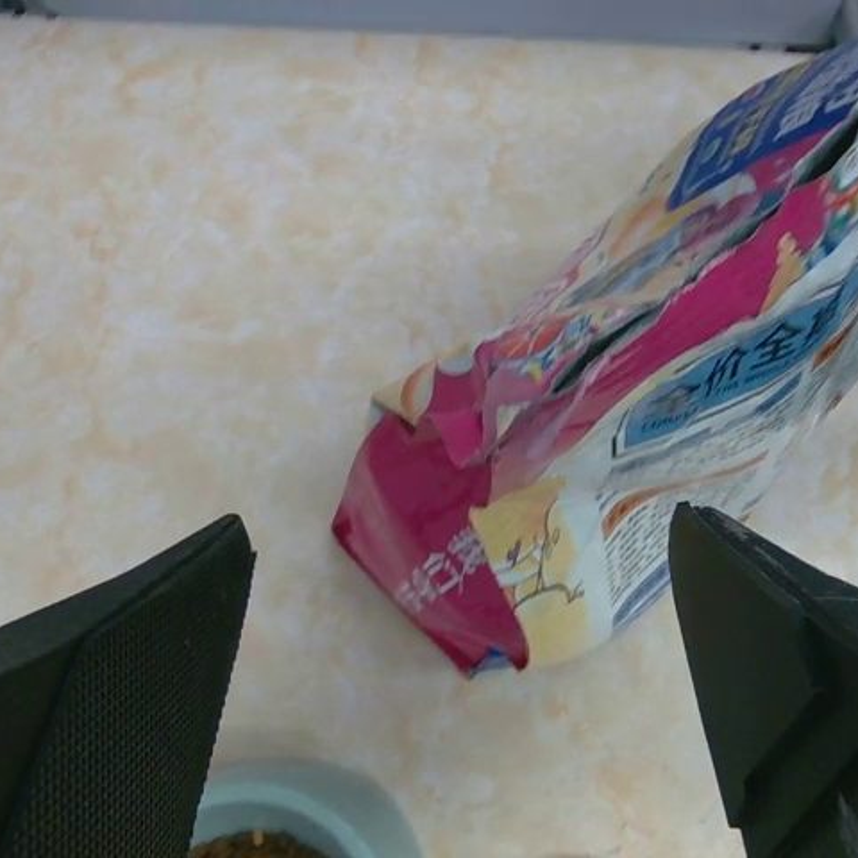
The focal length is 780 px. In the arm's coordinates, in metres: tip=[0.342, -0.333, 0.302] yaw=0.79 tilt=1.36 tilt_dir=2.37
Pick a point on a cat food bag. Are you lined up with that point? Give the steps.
Cat food bag: pixel (626, 406)
Spot straight below the gripper: (489, 722)
Error right in the picture ≈ 0.037 m
Error up in the picture ≈ 0.039 m
Picture right, in the arm's axes = (cos(yaw), sin(yaw)) = (cos(0.79), sin(0.79)) = (0.704, 0.710)
Picture up, in the arm's axes = (-sin(yaw), cos(yaw)) = (-0.710, 0.704)
Move = error right × picture right + error up × picture up = 0.037 × (0.704, 0.710) + 0.039 × (-0.710, 0.704) = (-0.002, 0.054) m
New position = tip + move = (0.342, -0.333) + (-0.002, 0.054) = (0.340, -0.279) m
Distance to move = √((-0.002)² + 0.054²) = 0.054 m
Lined up (within 0.02 m)? 0.054 ≥ 0.02, so no
